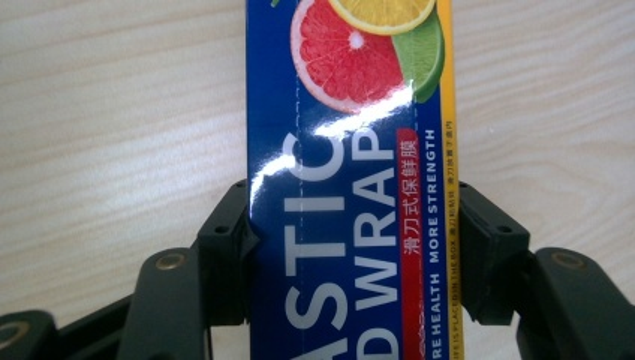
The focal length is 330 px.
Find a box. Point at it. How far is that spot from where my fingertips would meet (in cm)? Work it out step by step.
Where the fingertips would meet: at (345, 201), depth ≈ 11.4 cm
Box: at (355, 294), depth ≈ 8.0 cm
Ahead = object depth − fingertip depth = 8.0 − 11.4 = -3.4 cm
Right of the fingertips ≈ 0.0 cm
Down from the fingertips ≈ 2.1 cm
Total distance = √(ahead² + right² + down²) = √((-3.4)² + 0.0² + 2.1²) = 4.0 cm
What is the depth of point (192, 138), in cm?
12.0
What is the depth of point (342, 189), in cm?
8.1
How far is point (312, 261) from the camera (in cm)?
8.0
